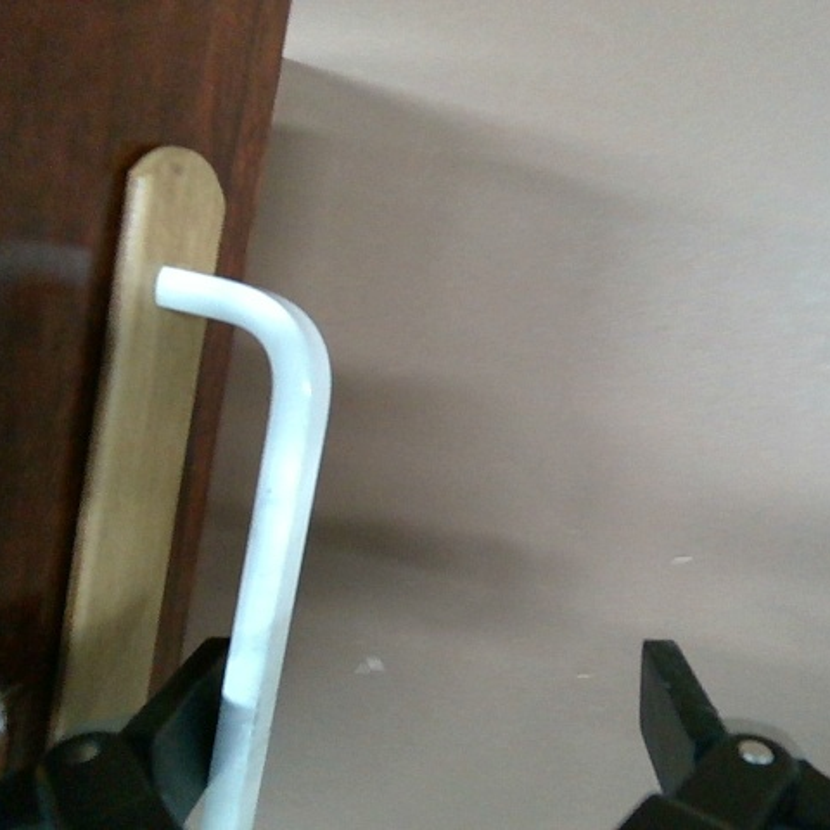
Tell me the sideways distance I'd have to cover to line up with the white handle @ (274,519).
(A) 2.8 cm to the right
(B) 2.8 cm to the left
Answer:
B
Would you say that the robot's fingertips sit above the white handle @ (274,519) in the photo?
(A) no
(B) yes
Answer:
A
